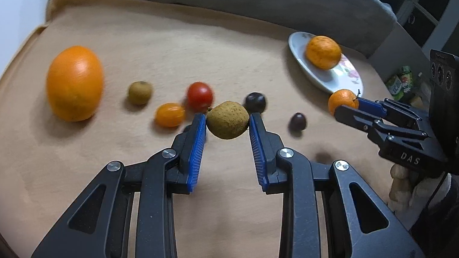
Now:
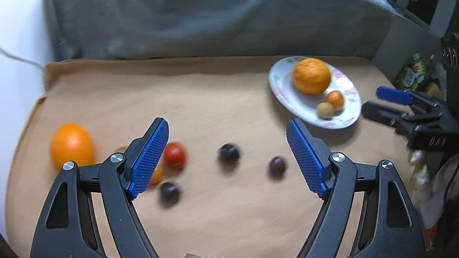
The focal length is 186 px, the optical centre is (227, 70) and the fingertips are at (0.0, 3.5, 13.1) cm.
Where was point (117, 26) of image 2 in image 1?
out of view
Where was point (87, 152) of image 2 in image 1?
[95, 84]
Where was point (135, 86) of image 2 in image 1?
[154, 26]
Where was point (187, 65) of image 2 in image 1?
[210, 17]
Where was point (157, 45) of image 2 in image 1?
out of view
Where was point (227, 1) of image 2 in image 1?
out of view
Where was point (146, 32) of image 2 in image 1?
out of view
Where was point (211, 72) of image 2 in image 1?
[233, 29]
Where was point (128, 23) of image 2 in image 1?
out of view
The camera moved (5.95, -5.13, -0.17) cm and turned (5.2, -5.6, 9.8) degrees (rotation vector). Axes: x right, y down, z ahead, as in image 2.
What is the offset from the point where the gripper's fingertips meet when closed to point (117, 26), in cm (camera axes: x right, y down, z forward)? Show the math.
In image 1: out of view, so can't triangulate
Estimated depth ~ 27.2 cm
Right of the camera ~ -19.1 cm
Down from the camera ~ -7.6 cm
From the fingertips = (right, down, depth) - fingertips = (-19.1, -7.6, 27.2) - (0.0, 3.5, 13.1) = (-19.1, -11.1, 14.1) cm
Is that point where the fingertips would close? no
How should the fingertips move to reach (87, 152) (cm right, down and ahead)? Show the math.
In image 1: (95, 84)
Lens distortion: too large to triangulate
Estimated depth ~ 15.0 cm
Right of the camera ~ -16.0 cm
Down from the camera ~ 9.3 cm
From the fingertips = (right, down, depth) - fingertips = (-16.0, 9.3, 15.0) - (0.0, 3.5, 13.1) = (-16.0, 5.8, 1.9) cm
Is that point where the fingertips would close? no
